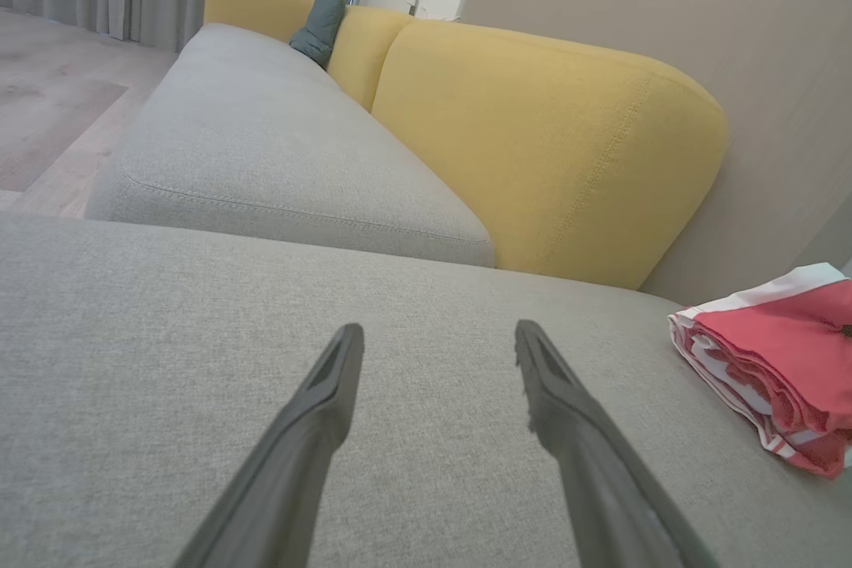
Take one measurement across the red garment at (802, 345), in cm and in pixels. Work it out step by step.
Real span ≈ 14.7 cm
Opposite edges: (773, 281), (849, 445)
Apparent span = √((849 - 773)² + (445 - 281)²) = 181 px
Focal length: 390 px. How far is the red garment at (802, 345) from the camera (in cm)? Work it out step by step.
Distance = focal length · real span / apparent span = 390 · 14.7 / 181 = 31.7 cm
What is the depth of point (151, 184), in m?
0.41
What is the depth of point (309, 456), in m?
0.07
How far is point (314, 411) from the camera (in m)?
0.08
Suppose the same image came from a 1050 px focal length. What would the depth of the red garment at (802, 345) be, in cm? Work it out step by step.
Distance = focal length · real span / apparent span = 1050 · 14.7 / 181 = 85.3 cm
